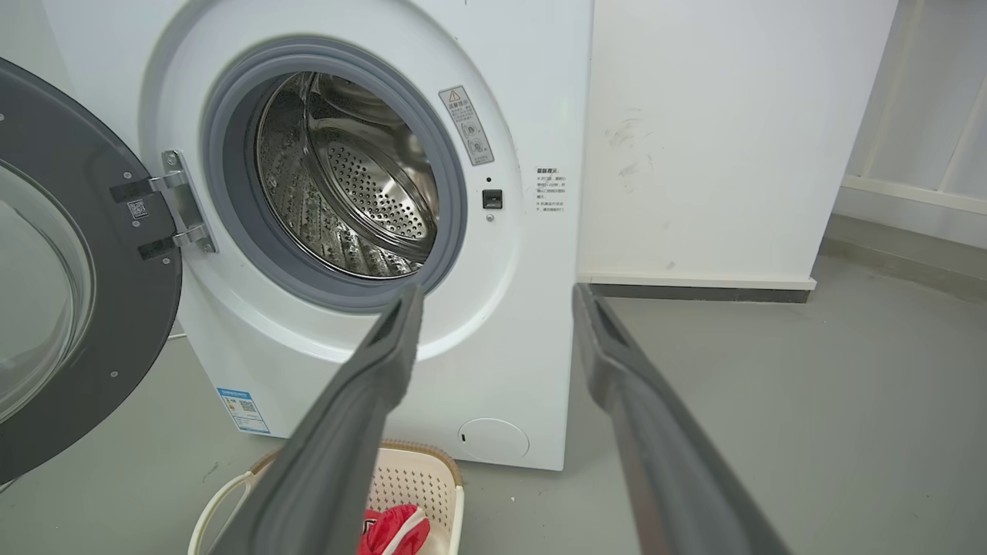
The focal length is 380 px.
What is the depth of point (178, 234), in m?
0.494
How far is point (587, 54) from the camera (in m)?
0.334
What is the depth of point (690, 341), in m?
0.939
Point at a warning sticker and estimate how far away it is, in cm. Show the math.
Position in the image: (453, 97)
Opposite edges: (450, 88), (485, 163)
Apparent size = sqrt((485 - 450)**2 + (163 - 88)**2) = 83 px
Physical size ~ 8.2 cm
Distance from the camera = focal length * physical size / apparent size = 380 * 8.2 / 83 = 37.5 cm
